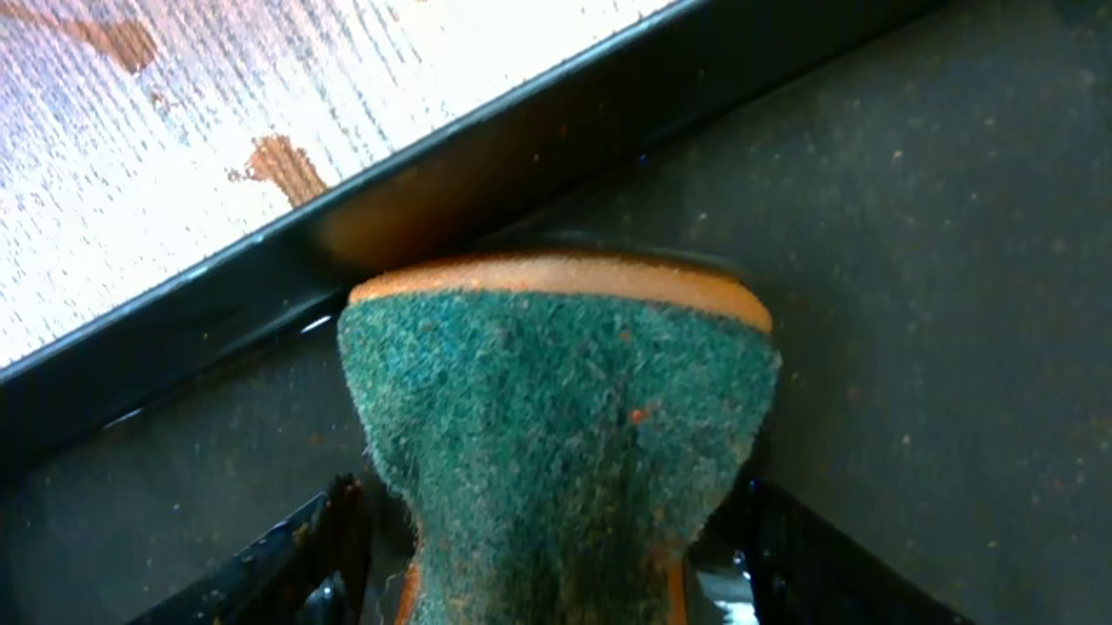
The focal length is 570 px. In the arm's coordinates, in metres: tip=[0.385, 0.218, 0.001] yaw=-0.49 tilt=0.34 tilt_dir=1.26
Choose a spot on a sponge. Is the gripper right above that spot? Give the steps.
Sponge: pixel (562, 407)
Where the gripper would land: (550, 513)
Gap right in the image ≈ 0.002 m
Gap up in the image ≈ 0.024 m
Image right, in the arm's axes = (cos(yaw), sin(yaw)) = (cos(-0.49), sin(-0.49)) = (0.882, -0.471)
Image up, in the arm's axes = (-sin(yaw), cos(yaw)) = (0.471, 0.882)
Move = gap right × image right + gap up × image up = 0.002 × (0.882, -0.471) + 0.024 × (0.471, 0.882) = (0.013, 0.020) m
New position = tip + move = (0.385, 0.218) + (0.013, 0.020) = (0.398, 0.238) m
Distance to move = √(0.013² + 0.020²) = 0.024 m
Lined up (within 0.02 m)? 0.024 ≥ 0.02, so no
